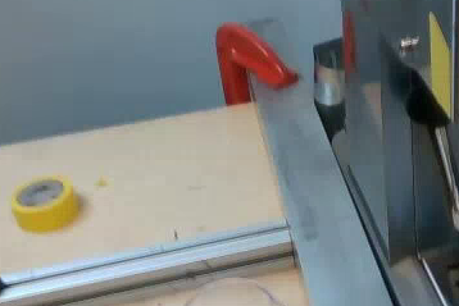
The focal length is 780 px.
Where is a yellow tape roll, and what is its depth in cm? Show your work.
Pixel: (42, 204)
Edge pixels: (14, 215), (76, 194)
Apparent span = sqrt((76 - 14)^2 + (215 - 194)^2) = 65 px
Physical span ≈ 5.6 cm
Distance from the camera = focal length * physical span / apparent span = 780 * 5.6 / 65 = 67.2 cm
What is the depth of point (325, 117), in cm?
69.4
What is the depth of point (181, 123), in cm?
81.3
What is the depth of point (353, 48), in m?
0.520
